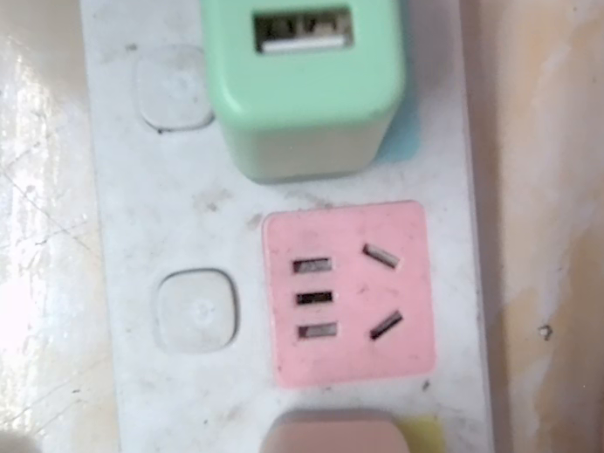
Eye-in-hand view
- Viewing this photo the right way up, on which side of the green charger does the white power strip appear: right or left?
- left
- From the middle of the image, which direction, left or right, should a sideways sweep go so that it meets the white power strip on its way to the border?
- left
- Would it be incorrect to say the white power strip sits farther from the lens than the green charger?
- no
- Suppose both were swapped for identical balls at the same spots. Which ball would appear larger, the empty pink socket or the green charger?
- the green charger
